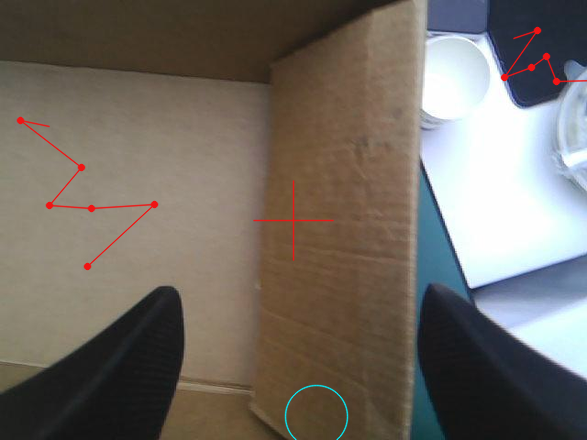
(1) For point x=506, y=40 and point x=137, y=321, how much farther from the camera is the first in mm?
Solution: 340 mm
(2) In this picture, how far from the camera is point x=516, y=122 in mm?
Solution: 431 mm
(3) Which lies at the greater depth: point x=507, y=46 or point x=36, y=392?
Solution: Point x=507, y=46
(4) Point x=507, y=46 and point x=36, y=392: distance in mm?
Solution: 474 mm
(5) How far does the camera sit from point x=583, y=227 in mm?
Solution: 421 mm
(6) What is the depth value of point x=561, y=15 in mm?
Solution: 438 mm
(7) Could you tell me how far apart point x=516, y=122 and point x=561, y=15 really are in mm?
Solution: 115 mm
